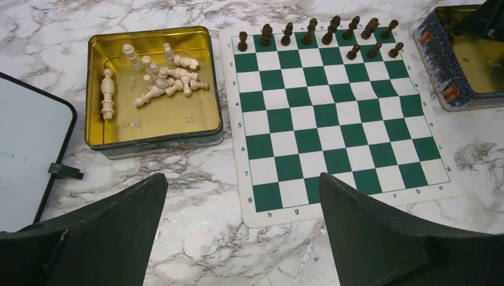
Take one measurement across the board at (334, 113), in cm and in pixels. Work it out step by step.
Physical size ≈ 33.4 cm
Endpoints: (231, 129), (430, 99)
Apparent size = √((430 - 231)² + (129 - 99)²) = 201 px
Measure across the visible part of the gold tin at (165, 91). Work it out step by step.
Physical size ≈ 17.7 cm
Endpoints: (86, 98), (215, 87)
Apparent size = √((215 - 86)² + (98 - 87)²) = 129 px
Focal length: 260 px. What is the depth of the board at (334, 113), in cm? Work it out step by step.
Distance from the camera = focal length · physical size / apparent size = 260 · 33.4 / 201 = 43.2 cm
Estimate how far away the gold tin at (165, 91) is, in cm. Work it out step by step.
Distance from the camera = focal length · physical size / apparent size = 260 · 17.7 / 129 = 35.7 cm
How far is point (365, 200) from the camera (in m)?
0.101
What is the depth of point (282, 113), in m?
0.398
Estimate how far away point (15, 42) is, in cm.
41.1
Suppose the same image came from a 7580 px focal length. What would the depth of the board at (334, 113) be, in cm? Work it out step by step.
Distance from the camera = focal length · physical size / apparent size = 7580 · 33.4 / 201 = 1259.6 cm
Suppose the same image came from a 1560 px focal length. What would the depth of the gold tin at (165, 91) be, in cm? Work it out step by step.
Distance from the camera = focal length · physical size / apparent size = 1560 · 17.7 / 129 = 214.0 cm
